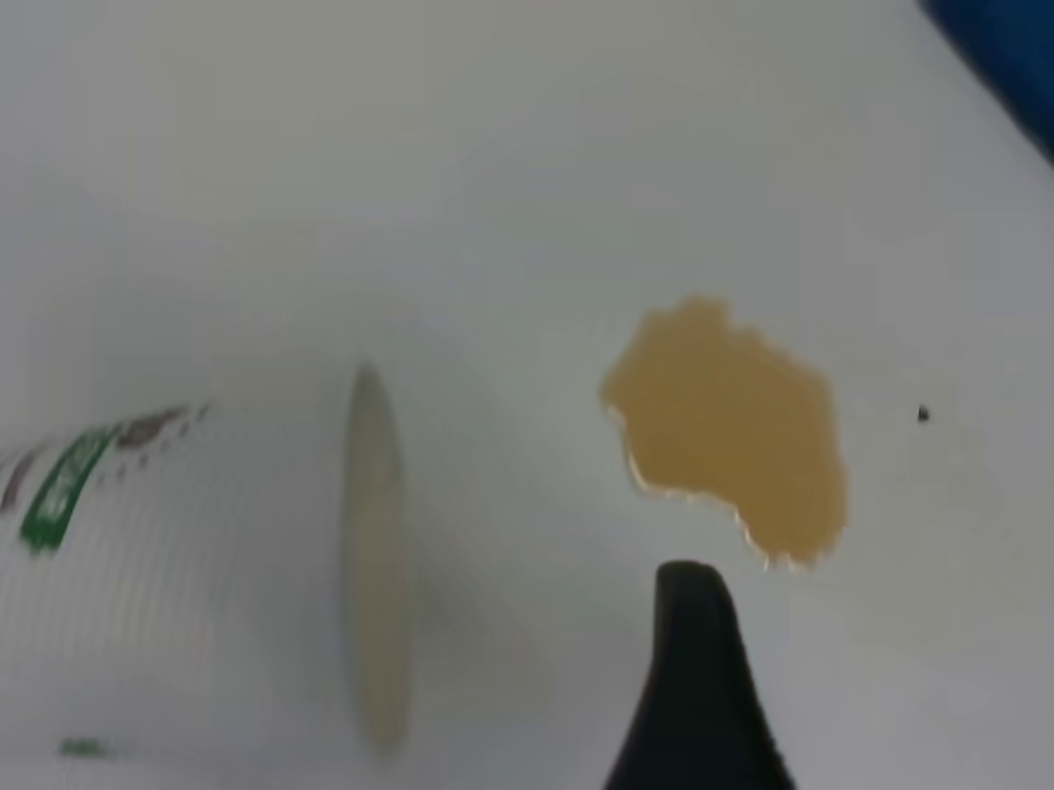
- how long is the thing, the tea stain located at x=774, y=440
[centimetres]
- Around 8.2 centimetres
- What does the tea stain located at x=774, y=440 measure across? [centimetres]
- Around 5.5 centimetres
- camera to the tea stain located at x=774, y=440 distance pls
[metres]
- Around 0.313 metres
